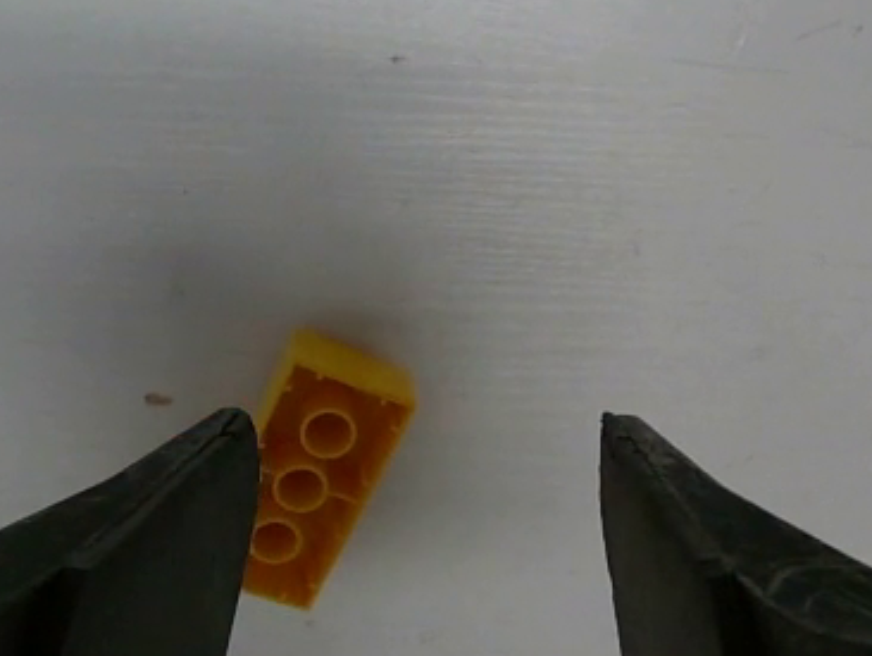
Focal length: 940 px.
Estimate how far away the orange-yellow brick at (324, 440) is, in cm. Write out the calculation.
Actual size: about 6.7 cm
Endpoints: (262, 596), (361, 348)
Apparent size = sqrt((361 - 262)^2 + (596 - 348)^2) = 267 px
Distance = focal length * actual size / apparent size = 940 * 6.7 / 267 = 23.6 cm
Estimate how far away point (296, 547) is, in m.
0.229
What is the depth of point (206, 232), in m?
0.220
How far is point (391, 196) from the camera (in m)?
0.223
